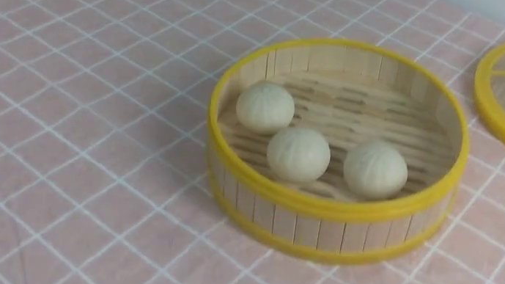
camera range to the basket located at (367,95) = 64.4 cm
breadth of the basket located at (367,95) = 20.3 cm
